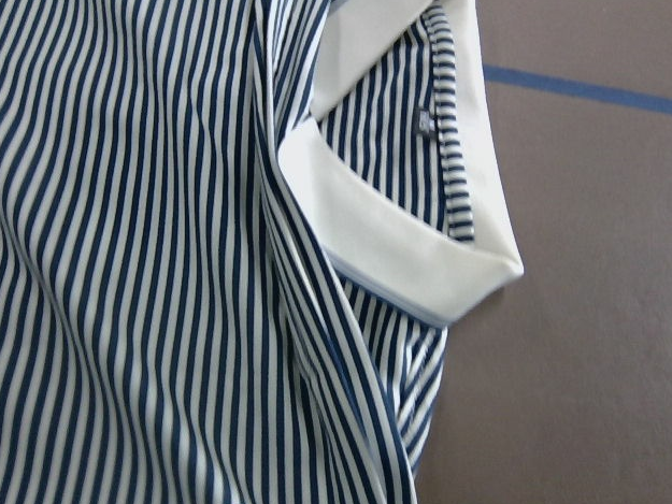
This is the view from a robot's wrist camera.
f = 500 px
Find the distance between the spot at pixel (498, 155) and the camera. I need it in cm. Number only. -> 24.4
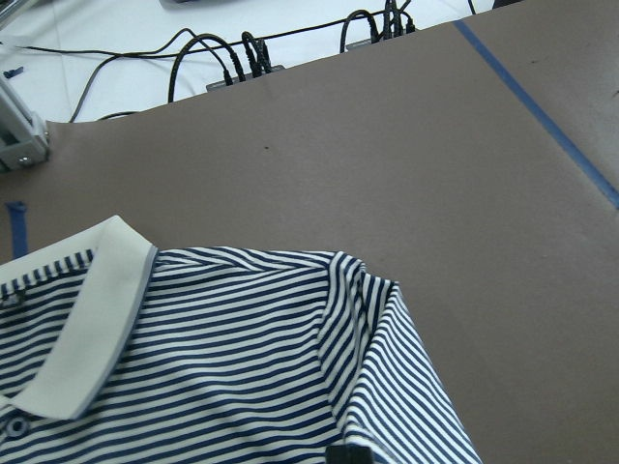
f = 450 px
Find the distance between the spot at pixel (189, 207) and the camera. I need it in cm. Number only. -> 32.4
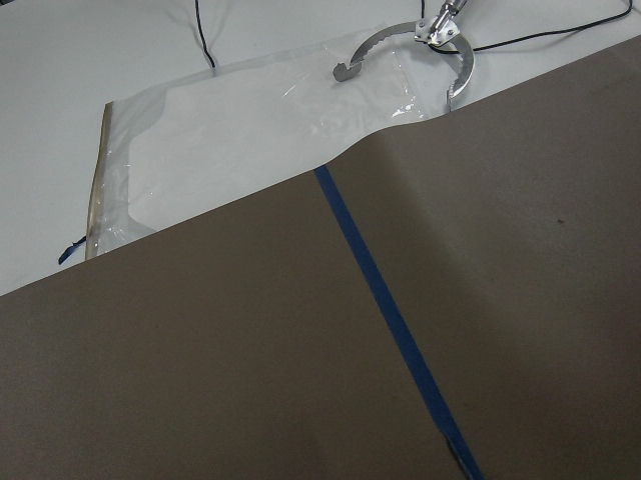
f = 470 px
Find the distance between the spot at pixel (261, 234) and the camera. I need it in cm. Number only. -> 33.0
